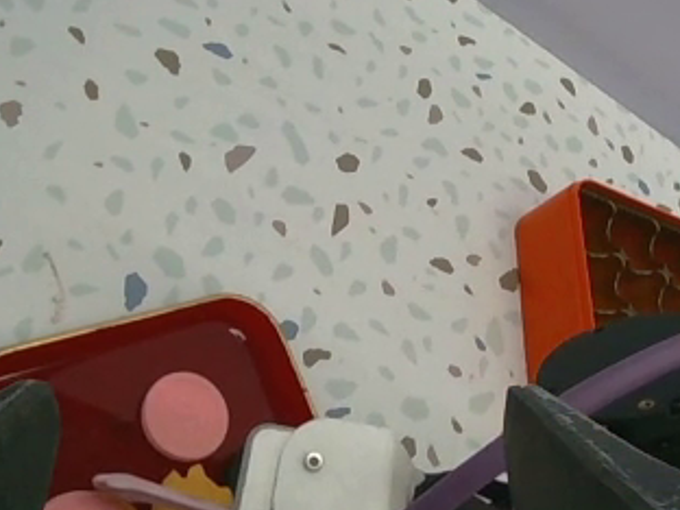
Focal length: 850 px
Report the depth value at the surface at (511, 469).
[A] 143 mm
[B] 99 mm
[A] 143 mm
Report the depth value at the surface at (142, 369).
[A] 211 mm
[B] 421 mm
[B] 421 mm
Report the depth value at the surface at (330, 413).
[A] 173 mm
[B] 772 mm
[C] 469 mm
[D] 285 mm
[C] 469 mm
